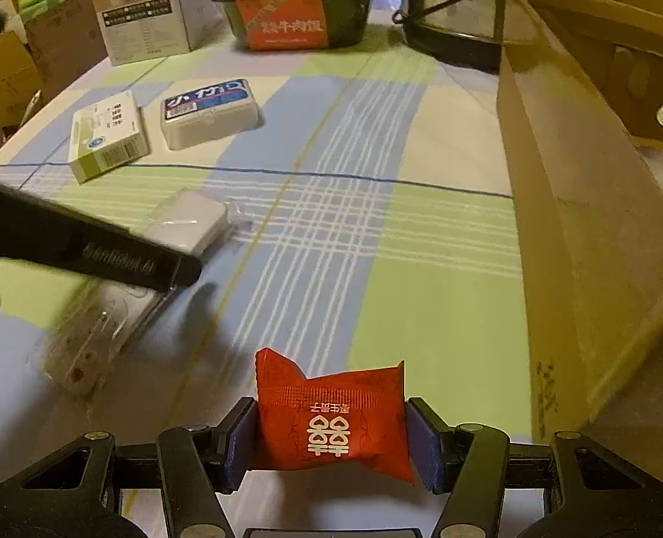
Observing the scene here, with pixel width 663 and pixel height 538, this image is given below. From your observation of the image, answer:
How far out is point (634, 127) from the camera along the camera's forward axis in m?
0.34

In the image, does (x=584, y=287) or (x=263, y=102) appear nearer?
(x=584, y=287)

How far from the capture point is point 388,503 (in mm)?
162

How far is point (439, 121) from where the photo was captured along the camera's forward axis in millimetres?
363

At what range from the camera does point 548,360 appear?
16.9 cm

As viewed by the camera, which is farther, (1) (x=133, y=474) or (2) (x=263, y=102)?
(2) (x=263, y=102)

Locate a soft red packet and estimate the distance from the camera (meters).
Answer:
(333, 419), 0.122 meters

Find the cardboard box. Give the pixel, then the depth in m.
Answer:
(600, 247), 0.122 m

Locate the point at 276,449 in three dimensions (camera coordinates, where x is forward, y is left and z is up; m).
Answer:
(0.119, 0.016, -0.052)

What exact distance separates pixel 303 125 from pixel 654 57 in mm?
326

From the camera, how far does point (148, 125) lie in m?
0.41

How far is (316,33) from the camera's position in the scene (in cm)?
47.5

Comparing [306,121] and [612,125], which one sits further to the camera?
[306,121]

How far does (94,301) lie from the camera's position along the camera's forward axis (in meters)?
0.22

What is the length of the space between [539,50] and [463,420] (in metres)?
0.19

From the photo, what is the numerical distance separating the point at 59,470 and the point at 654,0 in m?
0.81

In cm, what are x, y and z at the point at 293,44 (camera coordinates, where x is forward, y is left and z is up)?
(49.0, 4.6, 27.4)

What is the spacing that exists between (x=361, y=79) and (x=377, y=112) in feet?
0.24

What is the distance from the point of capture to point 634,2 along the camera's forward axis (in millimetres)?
468
